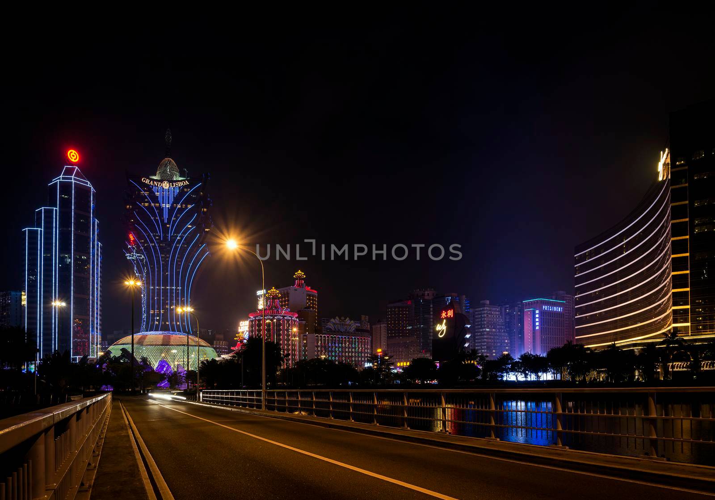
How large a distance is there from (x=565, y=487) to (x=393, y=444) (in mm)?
7266

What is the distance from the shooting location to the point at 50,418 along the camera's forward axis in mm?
4766

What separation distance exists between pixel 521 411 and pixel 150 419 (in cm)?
1926

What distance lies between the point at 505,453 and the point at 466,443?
64.5 inches

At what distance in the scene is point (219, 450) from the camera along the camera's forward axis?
1484 centimetres

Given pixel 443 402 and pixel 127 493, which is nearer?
pixel 127 493

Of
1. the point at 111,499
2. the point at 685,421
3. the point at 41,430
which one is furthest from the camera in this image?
the point at 685,421

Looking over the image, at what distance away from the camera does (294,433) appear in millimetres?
19109

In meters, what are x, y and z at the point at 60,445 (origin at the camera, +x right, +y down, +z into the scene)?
(-3.38, 2.22, 6.58)

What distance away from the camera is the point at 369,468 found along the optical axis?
11578mm

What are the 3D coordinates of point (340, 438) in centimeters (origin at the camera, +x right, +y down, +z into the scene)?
(-53, 577, 1772)

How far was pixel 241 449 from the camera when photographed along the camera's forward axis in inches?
587

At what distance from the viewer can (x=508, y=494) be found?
890 cm

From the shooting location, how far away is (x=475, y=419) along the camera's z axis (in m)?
63.0

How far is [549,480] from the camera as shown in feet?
33.1

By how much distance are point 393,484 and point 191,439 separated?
977 cm

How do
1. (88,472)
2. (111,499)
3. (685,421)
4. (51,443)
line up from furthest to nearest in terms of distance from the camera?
1. (685,421)
2. (88,472)
3. (111,499)
4. (51,443)

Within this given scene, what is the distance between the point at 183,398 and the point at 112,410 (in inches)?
1191

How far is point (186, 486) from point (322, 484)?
2379 millimetres

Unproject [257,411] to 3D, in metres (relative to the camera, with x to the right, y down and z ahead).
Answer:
(-5.54, 8.91, 31.98)

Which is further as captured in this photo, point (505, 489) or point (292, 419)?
point (292, 419)

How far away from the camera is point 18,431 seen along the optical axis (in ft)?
11.8

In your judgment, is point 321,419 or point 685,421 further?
point 685,421
